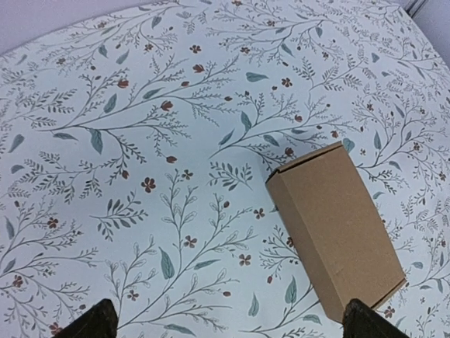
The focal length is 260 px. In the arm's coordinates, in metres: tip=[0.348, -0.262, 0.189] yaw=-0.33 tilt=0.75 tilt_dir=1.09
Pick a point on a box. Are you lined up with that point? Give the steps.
Box: pixel (333, 221)
Spot straight below the gripper: (207, 283)
Offset right in the picture ≈ 0.122 m
Offset up in the picture ≈ 0.060 m
Picture right, in the arm's axes = (cos(yaw), sin(yaw)) = (cos(-0.33), sin(-0.33)) = (0.946, -0.324)
Picture up, in the arm's axes = (-sin(yaw), cos(yaw)) = (0.324, 0.946)
Move = offset right × picture right + offset up × picture up = 0.122 × (0.946, -0.324) + 0.060 × (0.324, 0.946) = (0.135, 0.017) m
Goal = tip + move = (0.348, -0.262) + (0.135, 0.017) = (0.483, -0.245) m
Length of the move = √(0.135² + 0.017²) = 0.136 m
Lined up (within 0.02 m)? 0.136 ≥ 0.02, so no
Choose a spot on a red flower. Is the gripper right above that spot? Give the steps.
Red flower: pixel (148, 184)
Spot straight below the gripper: (207, 283)
Offset right in the picture ≈ -0.069 m
Offset up in the picture ≈ 0.108 m
Picture right, in the arm's axes = (cos(yaw), sin(yaw)) = (cos(-0.33), sin(-0.33)) = (0.946, -0.324)
Picture up, in the arm's axes = (-sin(yaw), cos(yaw)) = (0.324, 0.946)
Move = offset right × picture right + offset up × picture up = -0.069 × (0.946, -0.324) + 0.108 × (0.324, 0.946) = (-0.030, 0.125) m
Goal = tip + move = (0.348, -0.262) + (-0.030, 0.125) = (0.318, -0.137) m
Length of the move = √((-0.030)² + 0.125²) = 0.129 m
Lined up (within 0.02 m)? 0.129 ≥ 0.02, so no
